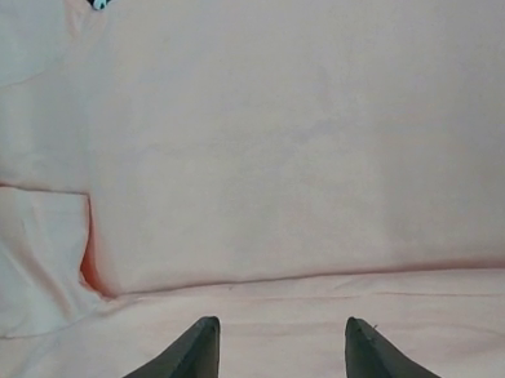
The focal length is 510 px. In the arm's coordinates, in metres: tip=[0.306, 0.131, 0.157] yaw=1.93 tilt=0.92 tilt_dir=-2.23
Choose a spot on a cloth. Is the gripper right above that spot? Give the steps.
Cloth: at (429, 142)
Where the gripper would land: (439, 271)
Error right in the picture ≈ -0.006 m
Error up in the picture ≈ 0.066 m
Picture right, in the arm's axes = (cos(yaw), sin(yaw)) = (cos(1.93), sin(1.93)) = (-0.352, 0.936)
Picture up, in the arm's axes = (-sin(yaw), cos(yaw)) = (-0.936, -0.352)
Move = error right × picture right + error up × picture up = -0.006 × (-0.352, 0.936) + 0.066 × (-0.936, -0.352) = (-0.060, -0.029) m
Target = tip + move = (0.306, 0.131) + (-0.060, -0.029) = (0.246, 0.102) m
Length of the move = √((-0.060)² + (-0.029)²) = 0.067 m
Lined up (within 0.02 m)? 0.067 ≥ 0.02, so no
